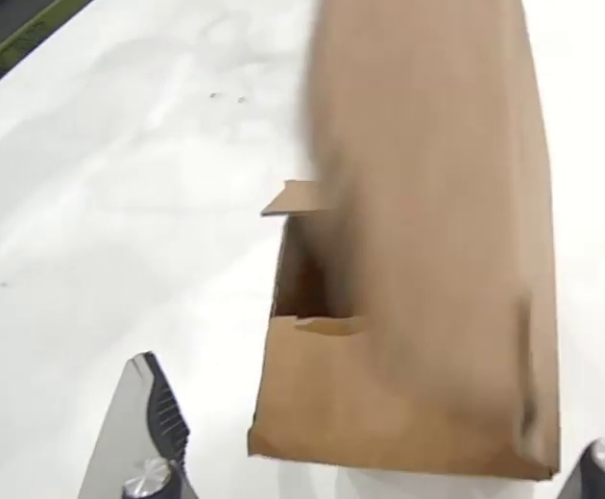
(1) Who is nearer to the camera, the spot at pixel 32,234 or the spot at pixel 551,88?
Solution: the spot at pixel 551,88
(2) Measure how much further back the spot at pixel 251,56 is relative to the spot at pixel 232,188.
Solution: 5.3 cm
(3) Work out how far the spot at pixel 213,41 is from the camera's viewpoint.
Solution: 36.6 cm
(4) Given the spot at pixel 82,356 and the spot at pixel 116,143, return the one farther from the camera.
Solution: the spot at pixel 116,143
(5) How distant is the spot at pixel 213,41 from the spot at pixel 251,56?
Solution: 3.9 cm
